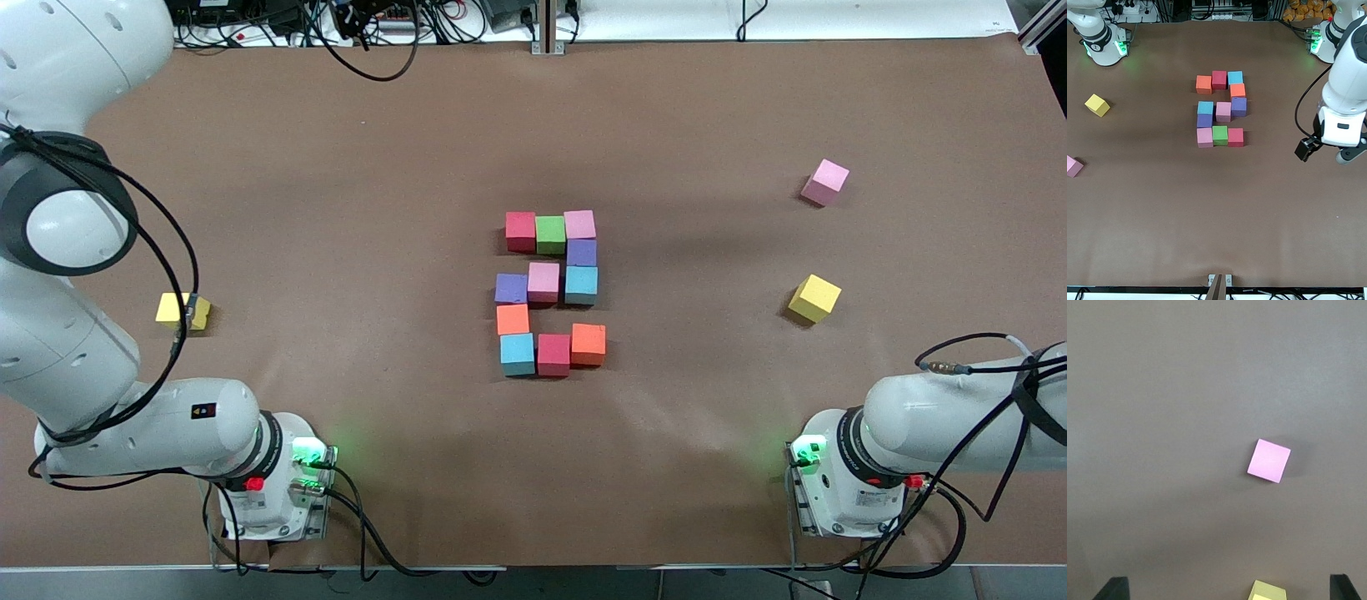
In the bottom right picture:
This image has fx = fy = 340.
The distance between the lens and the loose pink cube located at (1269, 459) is 23 inches.
